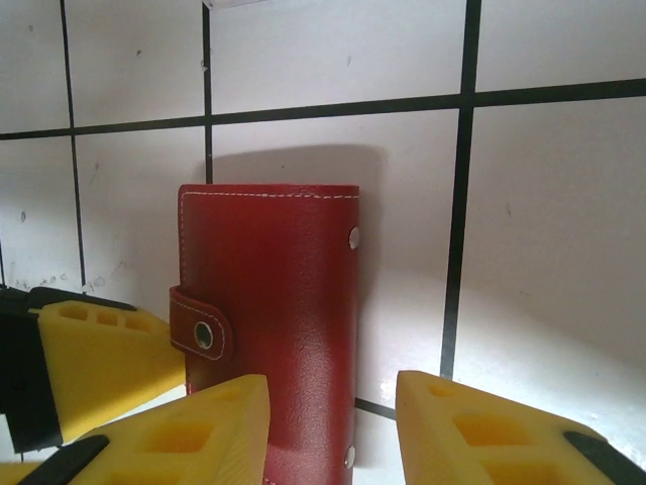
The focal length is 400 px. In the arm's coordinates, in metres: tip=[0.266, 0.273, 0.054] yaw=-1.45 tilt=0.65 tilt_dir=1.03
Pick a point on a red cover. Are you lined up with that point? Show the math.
Red cover: at (267, 252)
Where the gripper would land if lowered vertically: (398, 342)
Error right in the image ≈ -0.031 m
Error up in the image ≈ 0.031 m
Image right, in the arm's axes = (cos(yaw), sin(yaw)) = (cos(-1.45), sin(-1.45)) = (0.121, -0.993)
Image up, in the arm's axes = (-sin(yaw), cos(yaw)) = (0.993, 0.121)
Move = error right · image right + error up · image up = -0.031 · (0.121, -0.993) + 0.031 · (0.993, 0.121) = (0.027, 0.035) m
New position = tip + move = (0.266, 0.273) + (0.027, 0.035) = (0.293, 0.308) m
Distance to move = √(0.027² + 0.035²) = 0.044 m
Lined up (within 0.02 m)? 0.044 ≥ 0.02, so no
